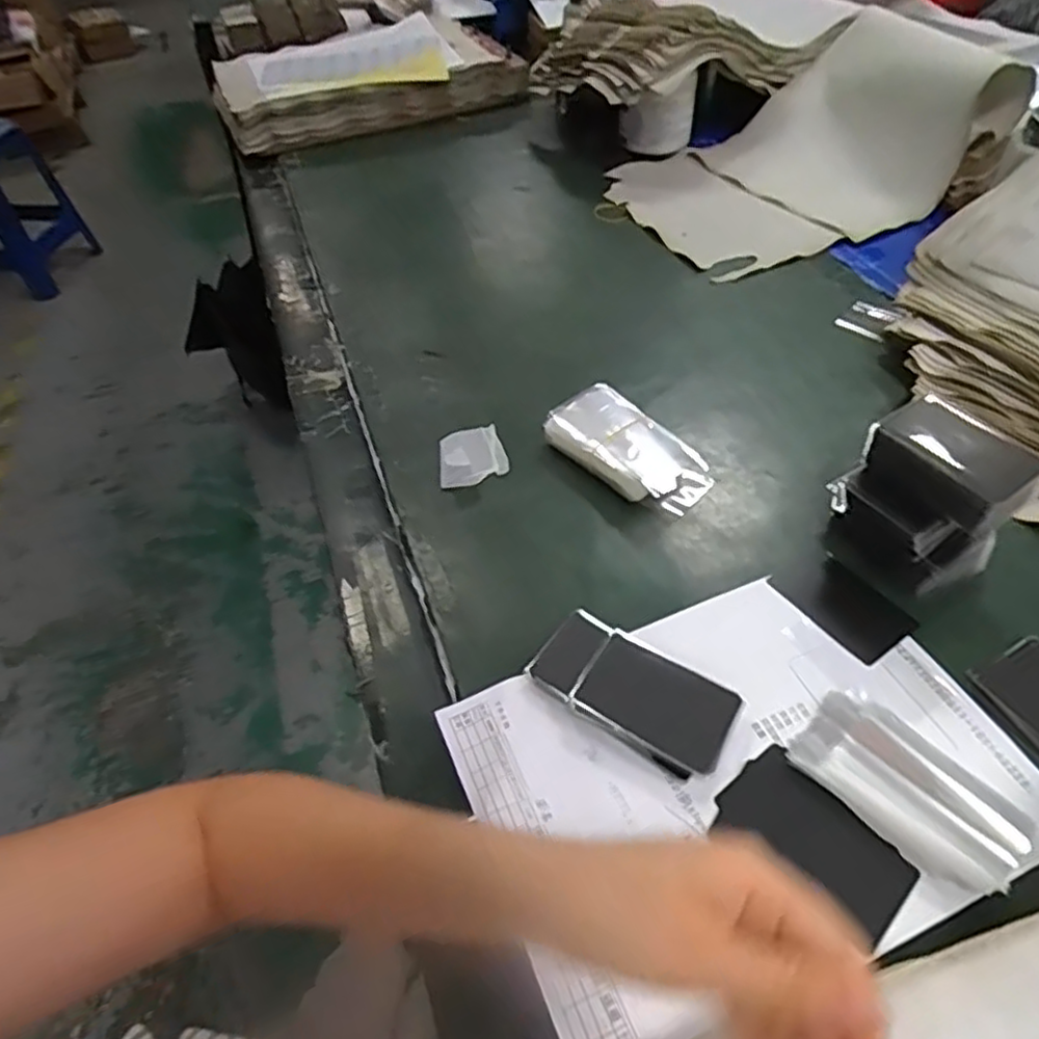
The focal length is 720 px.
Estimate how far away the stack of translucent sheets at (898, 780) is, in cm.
39.6
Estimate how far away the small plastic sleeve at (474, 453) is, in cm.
58.4
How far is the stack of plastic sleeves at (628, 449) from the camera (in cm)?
56.6
